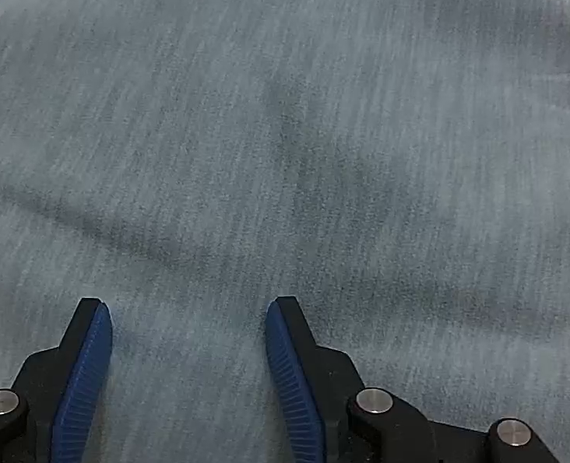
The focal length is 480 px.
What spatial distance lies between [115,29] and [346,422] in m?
0.133

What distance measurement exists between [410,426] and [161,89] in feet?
0.364

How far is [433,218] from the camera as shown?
116mm

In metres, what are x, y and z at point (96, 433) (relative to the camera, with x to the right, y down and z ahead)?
(-0.046, 0.054, 0.110)

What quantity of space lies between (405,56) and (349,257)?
0.205 feet

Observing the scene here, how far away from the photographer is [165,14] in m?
0.140

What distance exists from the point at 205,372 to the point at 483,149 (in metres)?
0.092

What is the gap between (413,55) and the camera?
0.434ft

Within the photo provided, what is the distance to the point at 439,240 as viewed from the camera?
0.114 m

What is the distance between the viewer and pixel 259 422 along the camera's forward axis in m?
0.107

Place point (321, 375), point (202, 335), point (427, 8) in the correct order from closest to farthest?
point (321, 375) < point (202, 335) < point (427, 8)

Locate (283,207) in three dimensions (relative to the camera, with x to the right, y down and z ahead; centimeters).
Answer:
(0.0, -0.6, 12.2)

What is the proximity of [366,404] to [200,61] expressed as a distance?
10.4cm

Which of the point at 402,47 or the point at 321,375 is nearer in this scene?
the point at 321,375

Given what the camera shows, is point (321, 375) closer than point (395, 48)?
Yes

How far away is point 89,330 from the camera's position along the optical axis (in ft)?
0.324

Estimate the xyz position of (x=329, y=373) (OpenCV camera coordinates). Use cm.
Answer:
(1.0, 2.8, 9.3)

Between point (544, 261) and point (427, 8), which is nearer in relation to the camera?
point (544, 261)

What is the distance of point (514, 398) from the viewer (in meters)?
0.098

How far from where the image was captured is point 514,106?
0.127m

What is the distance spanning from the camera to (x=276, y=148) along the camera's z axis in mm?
127

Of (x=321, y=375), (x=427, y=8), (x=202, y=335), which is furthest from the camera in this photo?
(x=427, y=8)

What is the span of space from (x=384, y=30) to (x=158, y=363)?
113mm
